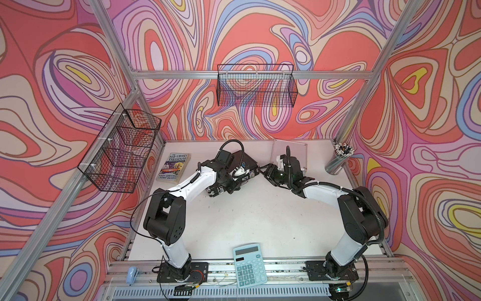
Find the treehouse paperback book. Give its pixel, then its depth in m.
(174, 166), 1.054 m
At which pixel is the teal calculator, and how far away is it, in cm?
(249, 266), 74.2 cm
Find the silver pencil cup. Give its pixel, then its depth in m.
(342, 152), 0.926 m
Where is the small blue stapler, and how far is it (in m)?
(132, 272), 0.720 m
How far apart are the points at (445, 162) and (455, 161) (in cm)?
3.5
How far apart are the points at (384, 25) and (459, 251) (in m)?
0.875
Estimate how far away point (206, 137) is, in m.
1.238
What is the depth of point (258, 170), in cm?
88.8
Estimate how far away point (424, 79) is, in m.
0.667
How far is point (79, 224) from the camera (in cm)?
62.6
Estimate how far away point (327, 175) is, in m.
1.059
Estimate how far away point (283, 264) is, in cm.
78.2
